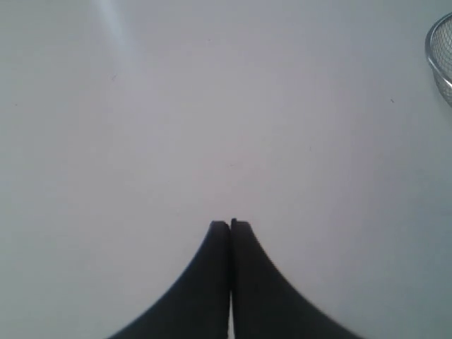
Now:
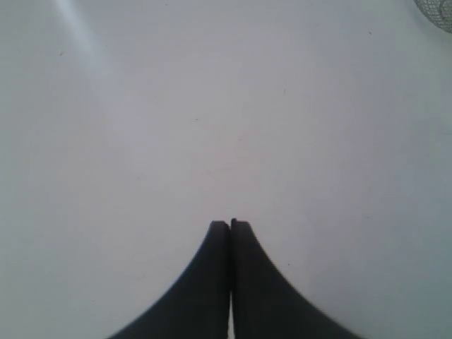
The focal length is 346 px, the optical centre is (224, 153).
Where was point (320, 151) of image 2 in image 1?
[336, 214]
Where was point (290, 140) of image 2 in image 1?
[311, 199]
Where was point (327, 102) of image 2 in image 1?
[347, 167]
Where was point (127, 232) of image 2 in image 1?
[168, 264]
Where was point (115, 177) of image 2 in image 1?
[160, 212]
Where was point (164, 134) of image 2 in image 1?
[203, 177]
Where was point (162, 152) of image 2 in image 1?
[200, 194]
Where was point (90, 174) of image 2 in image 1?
[138, 206]
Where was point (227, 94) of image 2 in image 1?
[260, 145]
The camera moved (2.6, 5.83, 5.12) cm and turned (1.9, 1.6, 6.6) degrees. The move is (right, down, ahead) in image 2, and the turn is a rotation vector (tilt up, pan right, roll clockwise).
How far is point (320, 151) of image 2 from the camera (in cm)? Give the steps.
In image 1: (336, 214)
Lens distortion: small
Corrected for the turn = (336, 214) rotated by (-1.9, -1.6, -6.6) degrees = (333, 213)
Shift in y = 213 − 151 = 62 px
Pixels from centre = 213 − 153 = 60 px
Depth = (focal length × move down − pixels from centre × move ahead) ÷ shift = (346 × 5.83 − 60 × 5.12) ÷ 62 = (2017.18 − 307.2) ÷ 62 = 1709.98 ÷ 62 = 27.6 cm
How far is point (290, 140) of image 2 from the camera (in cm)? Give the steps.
In image 1: (311, 199)
Lens distortion: small
Corrected for the turn = (311, 199) rotated by (-1.9, -1.6, -6.6) degrees = (307, 201)
Shift in y = 201 − 140 = 61 px
Pixels from centre = 201 − 153 = 48 px
Depth = (focal length × move down − pixels from centre × move ahead) ÷ shift = (346 × 5.83 − 48 × 5.12) ÷ 61 = (2017.18 − 245.76) ÷ 61 = 1771.42 ÷ 61 = 29.0 cm
